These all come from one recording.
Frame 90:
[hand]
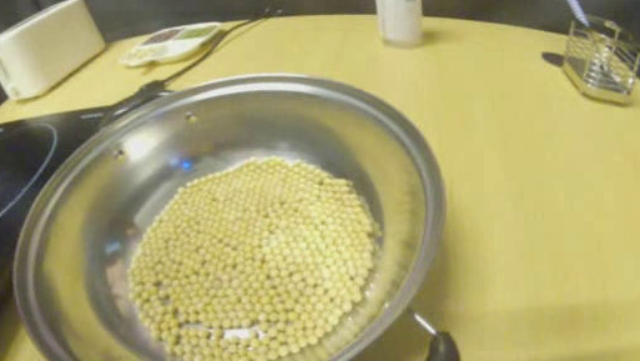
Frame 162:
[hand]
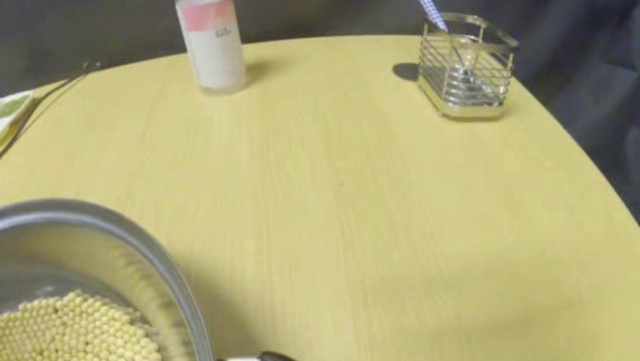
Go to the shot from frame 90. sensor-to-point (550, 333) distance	20.5 cm
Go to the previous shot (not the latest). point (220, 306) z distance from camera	22.9 cm
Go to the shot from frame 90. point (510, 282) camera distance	23.8 cm
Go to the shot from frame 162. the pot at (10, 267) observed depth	20.3 cm
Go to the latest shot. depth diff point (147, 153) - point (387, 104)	-5.6 cm
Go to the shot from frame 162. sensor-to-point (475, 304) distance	23.3 cm
